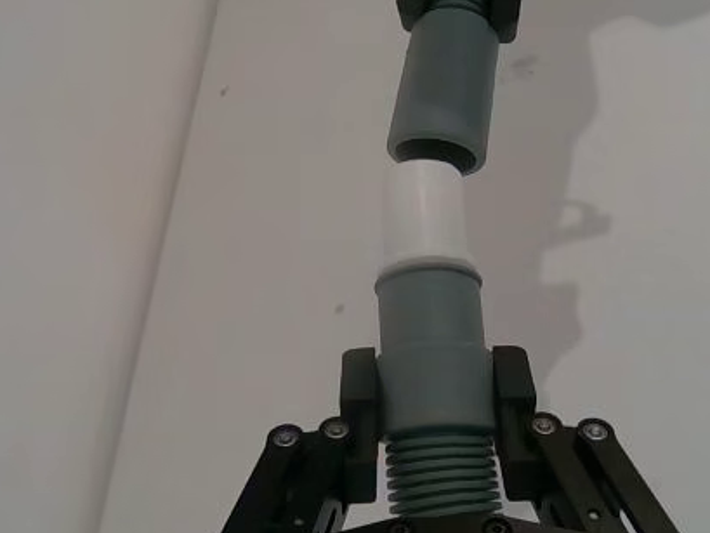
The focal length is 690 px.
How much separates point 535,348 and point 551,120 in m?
0.133

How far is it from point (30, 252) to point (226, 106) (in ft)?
0.608

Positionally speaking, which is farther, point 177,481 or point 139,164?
point 139,164

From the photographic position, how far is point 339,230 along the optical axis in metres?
0.397

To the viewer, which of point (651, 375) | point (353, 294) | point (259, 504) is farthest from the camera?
point (353, 294)

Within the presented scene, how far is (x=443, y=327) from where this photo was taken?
14.5 cm

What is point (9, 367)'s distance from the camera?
0.378 meters

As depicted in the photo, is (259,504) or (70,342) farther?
(70,342)

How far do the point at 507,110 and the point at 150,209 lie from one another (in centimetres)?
26.5

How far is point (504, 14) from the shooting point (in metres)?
0.183

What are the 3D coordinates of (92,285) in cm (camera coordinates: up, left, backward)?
(-1.3, 16.5, -44.5)

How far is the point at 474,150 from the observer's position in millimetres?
173

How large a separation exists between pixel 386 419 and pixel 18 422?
29.9cm

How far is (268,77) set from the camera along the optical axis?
0.524 meters

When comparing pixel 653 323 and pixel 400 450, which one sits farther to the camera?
pixel 653 323

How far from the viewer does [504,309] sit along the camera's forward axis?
322 mm

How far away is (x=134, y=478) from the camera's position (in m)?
0.371

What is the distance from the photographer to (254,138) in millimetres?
489

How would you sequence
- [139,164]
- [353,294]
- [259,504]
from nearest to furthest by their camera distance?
1. [259,504]
2. [353,294]
3. [139,164]

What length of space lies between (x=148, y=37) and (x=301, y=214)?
0.220m

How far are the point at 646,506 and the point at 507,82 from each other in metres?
0.316

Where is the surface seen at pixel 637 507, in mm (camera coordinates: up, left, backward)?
(-44, -51, -118)

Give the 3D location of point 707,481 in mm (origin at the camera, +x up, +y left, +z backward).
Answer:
(-78, -128, -234)
